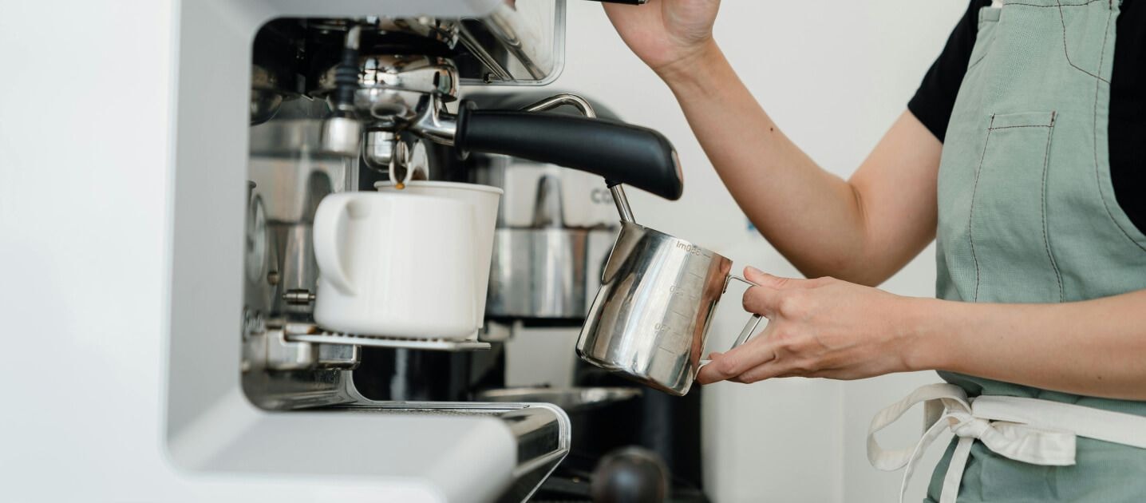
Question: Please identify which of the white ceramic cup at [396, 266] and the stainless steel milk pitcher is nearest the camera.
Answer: The white ceramic cup.

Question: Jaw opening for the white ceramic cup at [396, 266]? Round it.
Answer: 10 centimetres.

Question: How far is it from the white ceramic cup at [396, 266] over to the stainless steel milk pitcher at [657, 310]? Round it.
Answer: 24 centimetres.

